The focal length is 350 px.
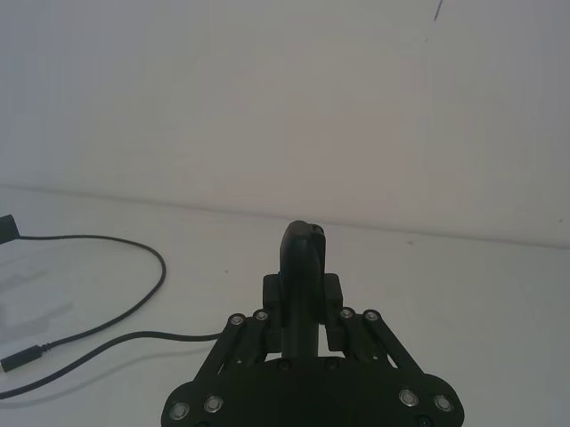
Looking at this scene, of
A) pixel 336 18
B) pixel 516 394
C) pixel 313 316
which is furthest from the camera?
pixel 336 18

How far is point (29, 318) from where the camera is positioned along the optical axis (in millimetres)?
337

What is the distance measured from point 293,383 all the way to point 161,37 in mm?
490

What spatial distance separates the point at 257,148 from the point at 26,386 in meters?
0.378

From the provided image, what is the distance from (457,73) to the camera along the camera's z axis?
1.342 feet

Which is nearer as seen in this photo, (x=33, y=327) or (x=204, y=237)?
(x=33, y=327)

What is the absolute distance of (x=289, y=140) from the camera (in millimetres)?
505

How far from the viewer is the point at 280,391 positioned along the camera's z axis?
0.329ft

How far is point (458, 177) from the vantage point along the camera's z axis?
1.569 ft

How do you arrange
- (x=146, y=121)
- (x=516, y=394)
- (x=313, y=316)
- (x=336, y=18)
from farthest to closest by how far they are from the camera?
(x=146, y=121)
(x=336, y=18)
(x=516, y=394)
(x=313, y=316)

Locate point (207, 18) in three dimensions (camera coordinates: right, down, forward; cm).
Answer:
(-9.4, -24.6, 43.8)

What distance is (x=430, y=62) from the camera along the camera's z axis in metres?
0.410

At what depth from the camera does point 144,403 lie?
0.271m

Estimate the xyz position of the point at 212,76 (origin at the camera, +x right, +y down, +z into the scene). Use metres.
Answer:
(-0.096, -0.189, 0.479)

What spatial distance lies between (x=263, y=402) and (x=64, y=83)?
598 millimetres

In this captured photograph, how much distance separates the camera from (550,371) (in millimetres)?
284

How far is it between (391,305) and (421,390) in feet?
0.829

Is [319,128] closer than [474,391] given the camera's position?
No

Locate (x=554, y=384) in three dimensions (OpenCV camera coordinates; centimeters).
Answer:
(21.5, 13.5, 27.5)

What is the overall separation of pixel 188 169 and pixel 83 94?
193mm

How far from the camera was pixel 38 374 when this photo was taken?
29.1 cm

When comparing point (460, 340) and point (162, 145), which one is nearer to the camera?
point (460, 340)

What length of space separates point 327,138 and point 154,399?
0.372m
